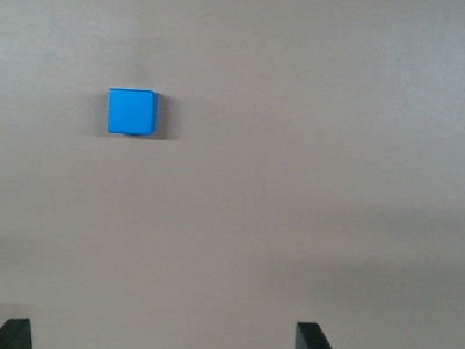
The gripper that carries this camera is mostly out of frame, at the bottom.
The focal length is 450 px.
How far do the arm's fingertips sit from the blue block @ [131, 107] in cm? Roughly 35.8 cm.
